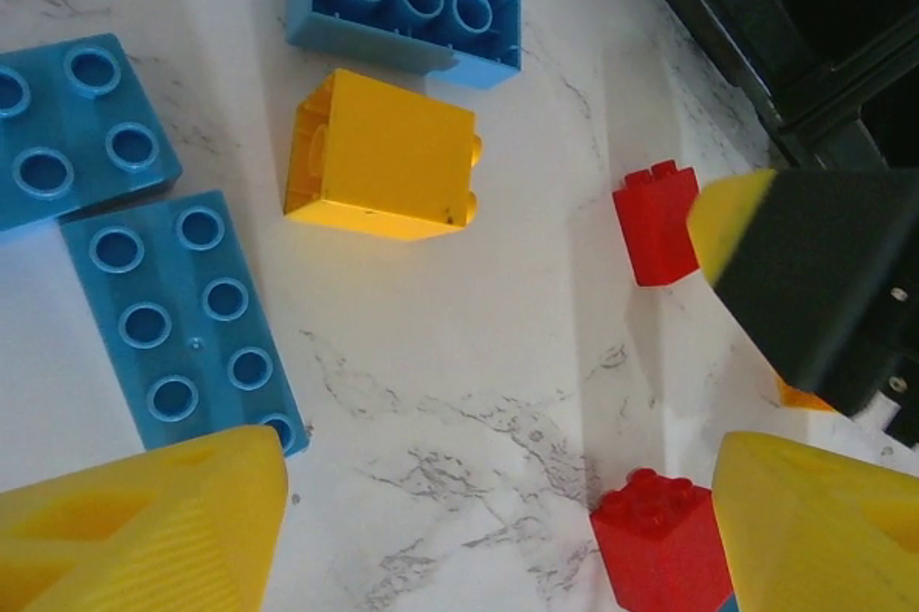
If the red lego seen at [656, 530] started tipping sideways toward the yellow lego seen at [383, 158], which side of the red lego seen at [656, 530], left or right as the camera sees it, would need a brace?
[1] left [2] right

1

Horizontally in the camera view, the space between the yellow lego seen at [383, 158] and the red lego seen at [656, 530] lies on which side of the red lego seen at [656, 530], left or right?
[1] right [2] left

2

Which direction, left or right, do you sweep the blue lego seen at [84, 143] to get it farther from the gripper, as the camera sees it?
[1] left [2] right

1

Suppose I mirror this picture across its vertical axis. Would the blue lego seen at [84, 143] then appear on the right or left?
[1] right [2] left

1

